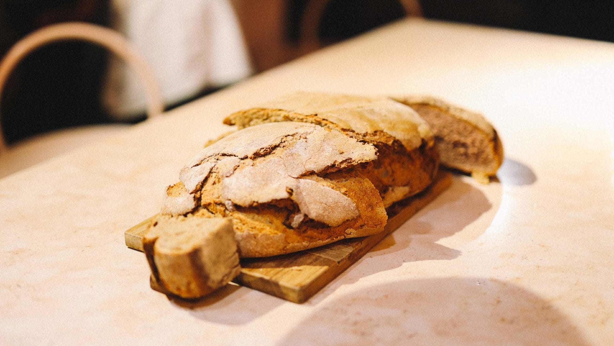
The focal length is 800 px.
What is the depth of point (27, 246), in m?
0.773
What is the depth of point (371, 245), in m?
0.746
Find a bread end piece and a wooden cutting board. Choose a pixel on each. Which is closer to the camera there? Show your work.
Bread end piece: at (460, 136), depth ~ 86.6 cm
Wooden cutting board: at (314, 260), depth ~ 70.1 cm
Depths: 70.1 < 86.6
Closer: wooden cutting board
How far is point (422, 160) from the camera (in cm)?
81.8
